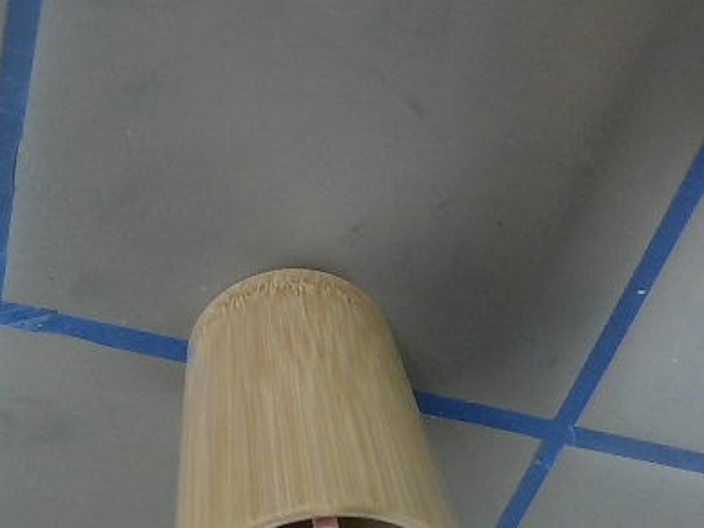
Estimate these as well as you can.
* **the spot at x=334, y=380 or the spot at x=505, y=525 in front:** The spot at x=334, y=380
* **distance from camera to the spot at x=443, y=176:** 30.3 cm
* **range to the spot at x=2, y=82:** 26.7 cm
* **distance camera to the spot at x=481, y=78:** 28.9 cm
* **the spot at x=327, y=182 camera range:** 29.8 cm
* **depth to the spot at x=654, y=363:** 35.2 cm
